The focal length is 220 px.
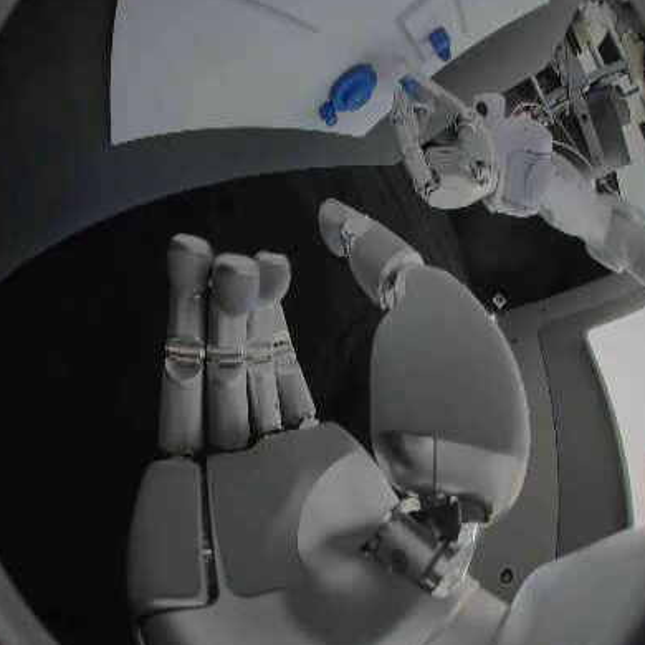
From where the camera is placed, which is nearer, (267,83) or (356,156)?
(267,83)

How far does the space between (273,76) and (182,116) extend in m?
0.09

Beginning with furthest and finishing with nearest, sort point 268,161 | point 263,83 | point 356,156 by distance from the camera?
point 356,156 > point 268,161 > point 263,83

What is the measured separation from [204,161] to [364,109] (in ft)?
0.79

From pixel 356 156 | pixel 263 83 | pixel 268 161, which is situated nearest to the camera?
pixel 263 83

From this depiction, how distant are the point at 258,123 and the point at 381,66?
0.517 ft

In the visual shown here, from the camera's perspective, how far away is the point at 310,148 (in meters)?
0.32

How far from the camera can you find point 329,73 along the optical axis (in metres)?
0.17

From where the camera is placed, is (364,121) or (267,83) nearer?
(267,83)

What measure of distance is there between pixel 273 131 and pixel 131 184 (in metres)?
0.17

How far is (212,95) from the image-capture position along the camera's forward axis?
0.13m

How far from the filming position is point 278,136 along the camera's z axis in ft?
0.80

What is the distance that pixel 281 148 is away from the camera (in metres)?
0.28

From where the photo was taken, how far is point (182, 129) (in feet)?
0.47

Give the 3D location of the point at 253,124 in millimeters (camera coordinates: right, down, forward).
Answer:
(-75, -170, 194)

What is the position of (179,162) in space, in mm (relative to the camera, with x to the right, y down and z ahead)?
(-154, -133, 181)

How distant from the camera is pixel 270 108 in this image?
7.20 inches

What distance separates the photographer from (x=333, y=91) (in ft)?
0.65

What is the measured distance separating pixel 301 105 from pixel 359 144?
25.6 centimetres

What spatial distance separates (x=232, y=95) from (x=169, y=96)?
0.06 meters

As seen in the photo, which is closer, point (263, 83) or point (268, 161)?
point (263, 83)

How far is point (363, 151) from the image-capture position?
0.46 meters

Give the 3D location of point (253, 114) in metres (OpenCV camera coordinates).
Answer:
(-0.071, -0.169, 0.180)
